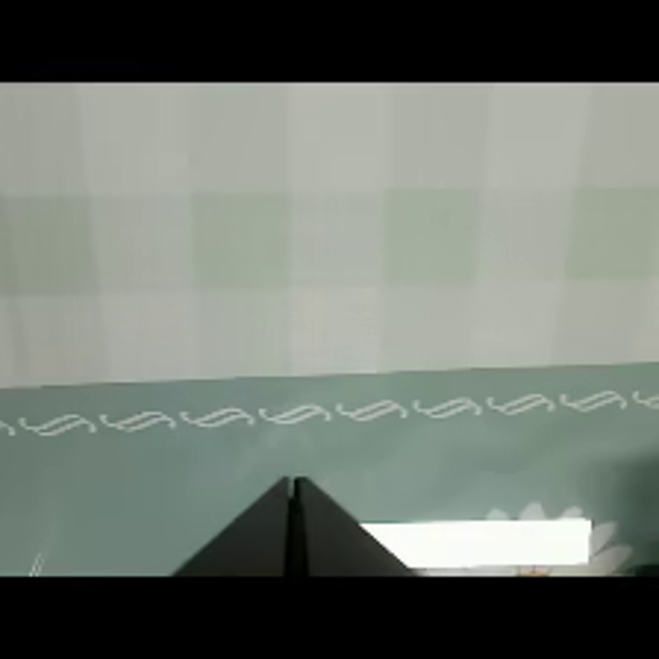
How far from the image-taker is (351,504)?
1.153ft

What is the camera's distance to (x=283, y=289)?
305 millimetres

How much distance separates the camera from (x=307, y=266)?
11.92 inches

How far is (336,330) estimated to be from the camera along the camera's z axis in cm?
31.7

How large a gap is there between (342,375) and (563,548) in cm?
16.8

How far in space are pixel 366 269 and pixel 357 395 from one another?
0.063 m

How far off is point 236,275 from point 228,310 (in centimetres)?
1.7

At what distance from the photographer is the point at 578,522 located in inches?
14.63

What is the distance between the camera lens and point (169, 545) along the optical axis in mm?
348

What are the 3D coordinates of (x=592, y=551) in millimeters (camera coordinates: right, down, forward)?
(172, 104, 379)

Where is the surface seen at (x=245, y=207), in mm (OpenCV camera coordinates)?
(-17, -68, 290)

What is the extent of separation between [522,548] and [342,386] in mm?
145

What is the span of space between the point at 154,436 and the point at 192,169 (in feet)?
0.417

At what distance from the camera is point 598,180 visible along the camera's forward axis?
304mm

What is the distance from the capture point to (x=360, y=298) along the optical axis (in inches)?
12.29

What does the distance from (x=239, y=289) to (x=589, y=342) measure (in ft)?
0.576

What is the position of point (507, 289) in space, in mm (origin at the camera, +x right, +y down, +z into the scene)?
(105, -36, 319)

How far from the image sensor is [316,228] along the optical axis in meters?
0.297
